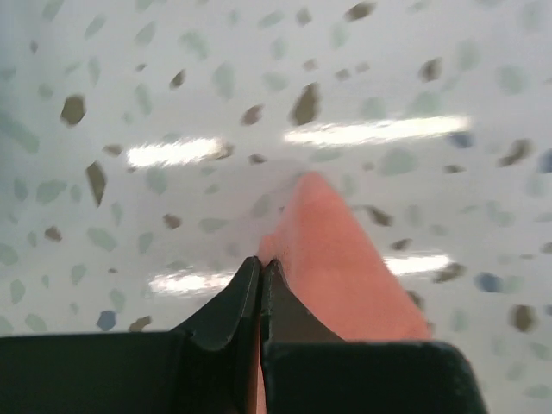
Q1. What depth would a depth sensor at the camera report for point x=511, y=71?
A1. 18.9 cm

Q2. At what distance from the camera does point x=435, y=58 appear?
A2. 19.0 cm

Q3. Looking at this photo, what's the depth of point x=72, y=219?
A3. 21.1 cm

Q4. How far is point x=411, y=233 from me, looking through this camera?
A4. 20.5 cm

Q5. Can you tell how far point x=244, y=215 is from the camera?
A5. 20.7 cm

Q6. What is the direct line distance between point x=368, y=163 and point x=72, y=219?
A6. 18.7 cm

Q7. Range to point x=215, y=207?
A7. 20.7 cm

